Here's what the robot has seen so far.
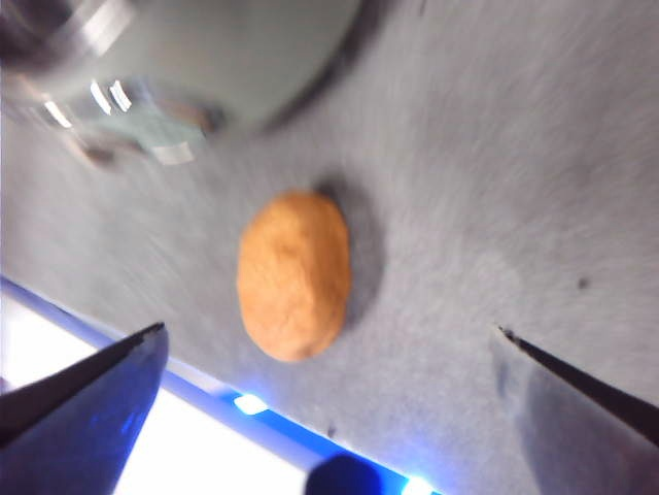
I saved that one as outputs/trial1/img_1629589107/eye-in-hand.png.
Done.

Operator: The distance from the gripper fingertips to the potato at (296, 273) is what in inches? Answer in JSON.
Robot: {"result_in": 4.3}
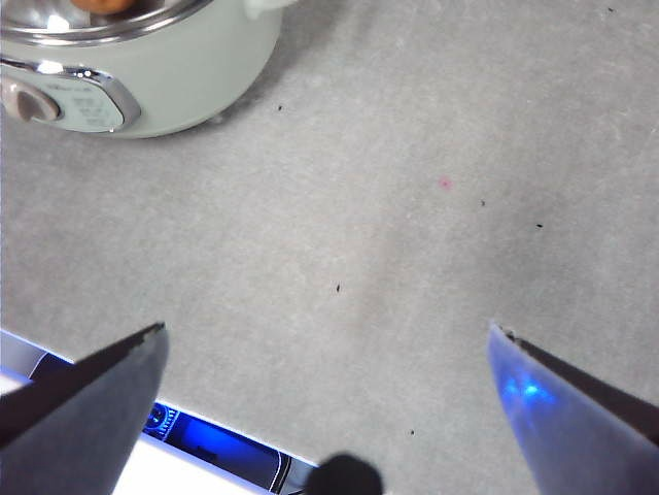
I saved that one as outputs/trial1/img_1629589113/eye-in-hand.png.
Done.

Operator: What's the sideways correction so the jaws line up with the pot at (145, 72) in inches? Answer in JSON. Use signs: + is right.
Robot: {"right_in": -4.7}
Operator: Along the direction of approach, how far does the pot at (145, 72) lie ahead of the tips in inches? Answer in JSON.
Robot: {"result_in": 7.8}
